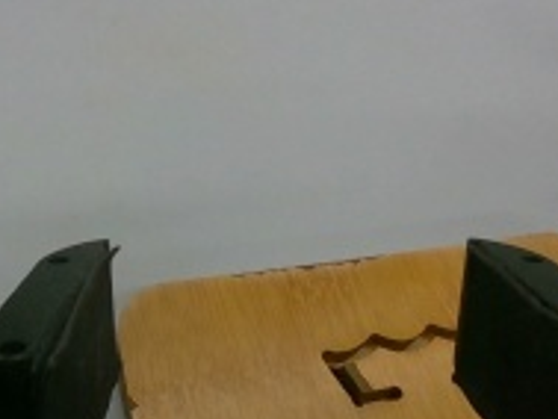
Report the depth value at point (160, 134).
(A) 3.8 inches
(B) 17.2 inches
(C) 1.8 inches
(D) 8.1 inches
D

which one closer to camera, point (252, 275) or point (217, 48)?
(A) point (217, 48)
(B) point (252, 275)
B

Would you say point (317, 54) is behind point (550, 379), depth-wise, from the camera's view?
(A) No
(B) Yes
B

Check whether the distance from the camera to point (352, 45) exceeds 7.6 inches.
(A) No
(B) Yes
B

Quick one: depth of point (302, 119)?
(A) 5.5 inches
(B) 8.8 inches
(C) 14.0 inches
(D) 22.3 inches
B

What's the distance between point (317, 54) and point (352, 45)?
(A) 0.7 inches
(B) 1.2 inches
A

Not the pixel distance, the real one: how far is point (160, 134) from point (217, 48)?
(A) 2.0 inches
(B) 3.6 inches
A

